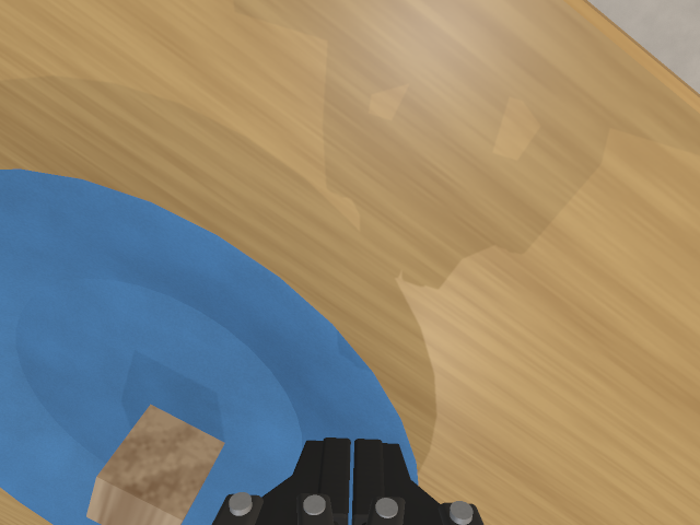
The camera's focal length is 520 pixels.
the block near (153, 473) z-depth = 19 cm
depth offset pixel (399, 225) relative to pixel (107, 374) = -6 cm
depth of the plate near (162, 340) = 18 cm
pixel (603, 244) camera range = 13 cm
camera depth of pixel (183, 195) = 15 cm
